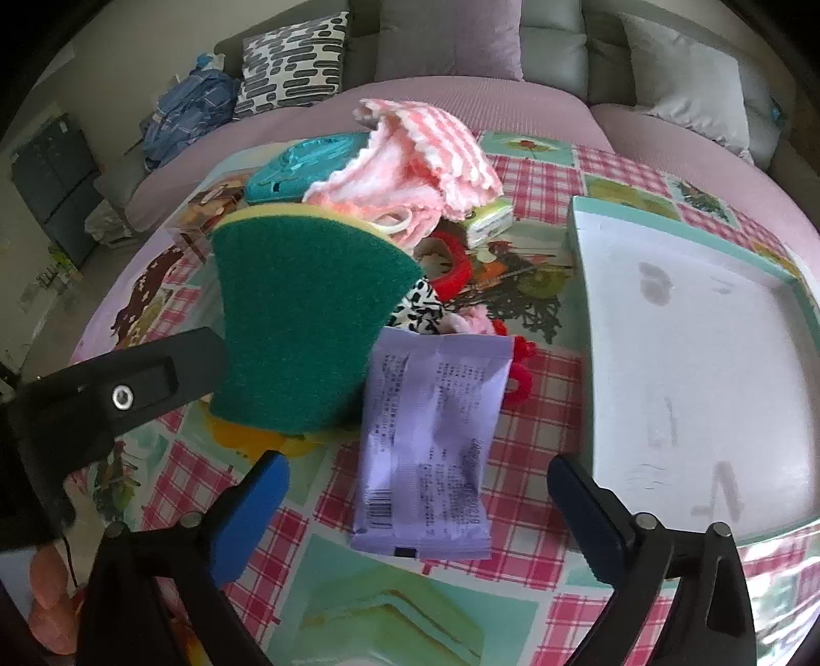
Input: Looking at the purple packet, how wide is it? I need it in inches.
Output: 2.1
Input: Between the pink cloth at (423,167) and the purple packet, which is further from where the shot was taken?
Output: pink cloth
